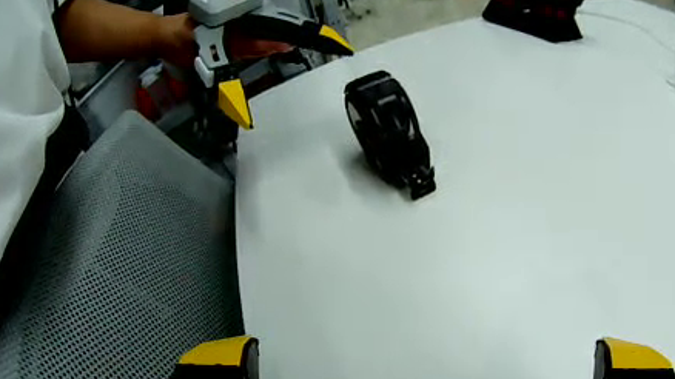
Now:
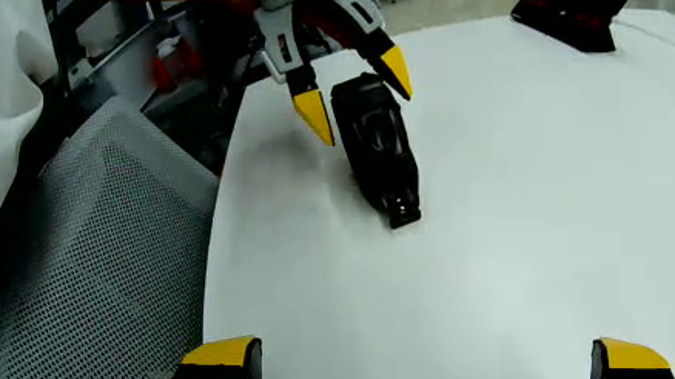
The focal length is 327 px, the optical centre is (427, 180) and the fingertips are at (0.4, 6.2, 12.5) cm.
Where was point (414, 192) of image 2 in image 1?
[428, 167]
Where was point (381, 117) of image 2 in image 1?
[395, 103]
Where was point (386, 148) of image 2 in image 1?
[403, 129]
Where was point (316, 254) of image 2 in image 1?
[334, 242]
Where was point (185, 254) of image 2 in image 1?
[209, 255]
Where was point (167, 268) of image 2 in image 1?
[191, 269]
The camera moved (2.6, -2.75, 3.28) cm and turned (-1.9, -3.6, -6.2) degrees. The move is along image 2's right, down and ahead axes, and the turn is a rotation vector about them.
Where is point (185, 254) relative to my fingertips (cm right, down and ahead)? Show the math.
Same point in image 1: (209, 255)
Lens distortion: too large to triangulate
Depth by eye: about 23.7 cm
Right of the camera: about -22.4 cm
Down from the camera: about 6.9 cm
From the fingertips = (right, down, depth) - fingertips = (-22.4, 6.9, 23.7) - (0.4, 6.2, 12.5) = (-22.8, 0.7, 11.2) cm
Between the fingers? no
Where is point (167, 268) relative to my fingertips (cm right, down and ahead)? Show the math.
Same point in image 1: (191, 269)
Lens distortion: too large to triangulate
Depth by eye: about 20.9 cm
Right of the camera: about -22.5 cm
Down from the camera: about 7.7 cm
From the fingertips = (right, down, depth) - fingertips = (-22.5, 7.7, 20.9) - (0.4, 6.2, 12.5) = (-22.9, 1.5, 8.4) cm
Between the fingers? no
